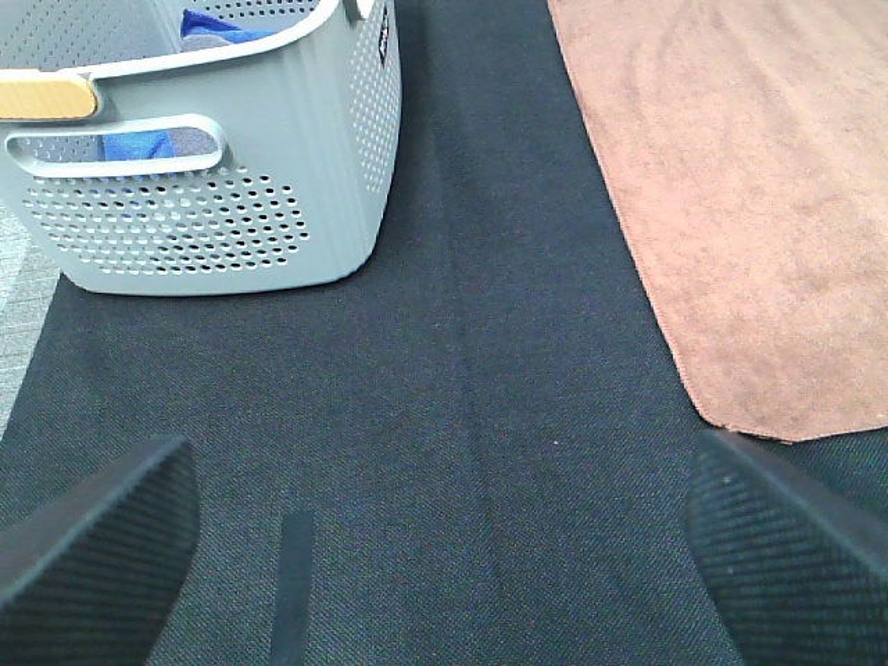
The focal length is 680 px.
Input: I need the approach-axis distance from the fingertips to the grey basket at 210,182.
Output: 29.6 cm
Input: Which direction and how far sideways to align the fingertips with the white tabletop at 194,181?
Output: I don't see a white tabletop.
